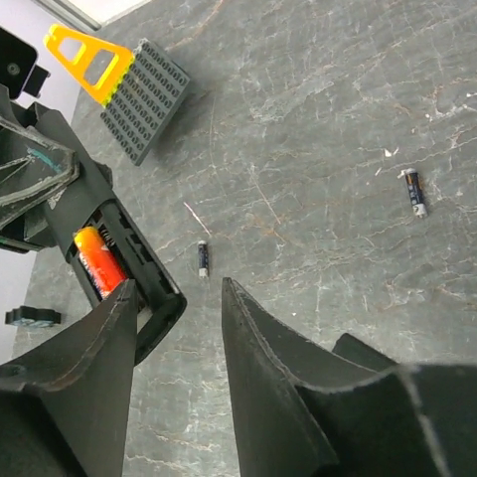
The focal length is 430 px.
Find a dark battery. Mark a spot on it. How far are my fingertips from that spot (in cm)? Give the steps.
Where the fingertips would meet: at (178, 289), depth ≈ 14.9 cm
Dark battery: at (411, 176), depth ≈ 34.8 cm
Ahead = object depth − fingertip depth = 34.8 − 14.9 = 19.9 cm
Right of the fingertips ≈ 18.8 cm
Down from the fingertips ≈ -6.9 cm
Straight-line distance = √(ahead² + right² + down²) = √(19.9² + 18.8² + (-6.9)²) = 28.2 cm
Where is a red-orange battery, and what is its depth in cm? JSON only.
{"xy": [98, 260], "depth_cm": 17.1}
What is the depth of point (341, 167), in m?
0.404
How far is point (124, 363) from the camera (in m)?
0.113
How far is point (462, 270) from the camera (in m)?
0.315
